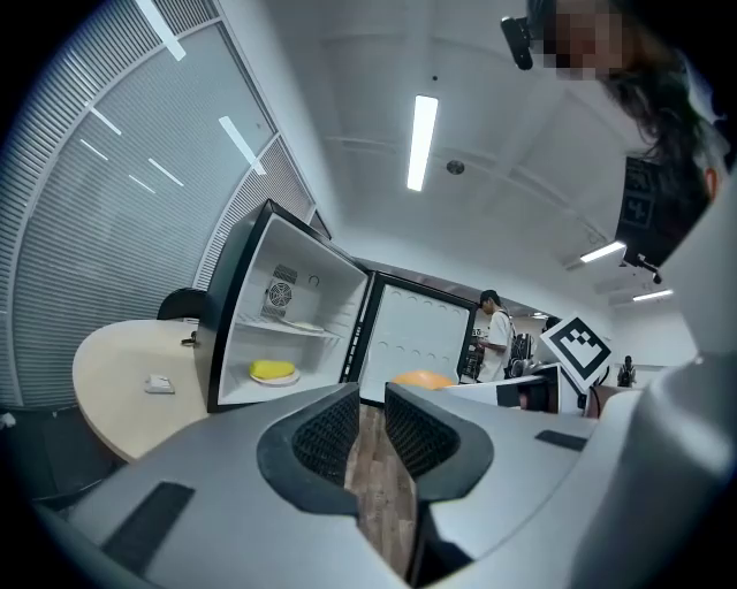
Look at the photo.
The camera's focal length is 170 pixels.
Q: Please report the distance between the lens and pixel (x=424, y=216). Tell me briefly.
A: Depth: 2.95 m.
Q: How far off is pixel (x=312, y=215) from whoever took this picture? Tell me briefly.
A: Estimated at 2.17 m.
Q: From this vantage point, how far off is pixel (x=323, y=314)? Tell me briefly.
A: Looks like 0.66 m.
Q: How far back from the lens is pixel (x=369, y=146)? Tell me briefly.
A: Close to 2.04 m.
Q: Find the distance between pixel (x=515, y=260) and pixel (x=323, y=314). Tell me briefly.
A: Around 3.62 m.
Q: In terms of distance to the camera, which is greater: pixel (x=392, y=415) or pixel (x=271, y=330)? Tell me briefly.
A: Pixel (x=271, y=330), by depth.
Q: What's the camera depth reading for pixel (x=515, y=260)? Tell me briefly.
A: About 2.68 m from the camera.
